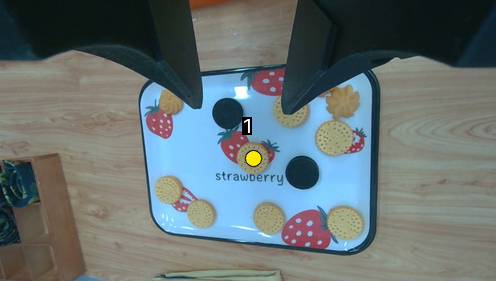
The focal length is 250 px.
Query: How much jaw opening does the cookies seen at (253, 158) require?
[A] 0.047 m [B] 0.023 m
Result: A
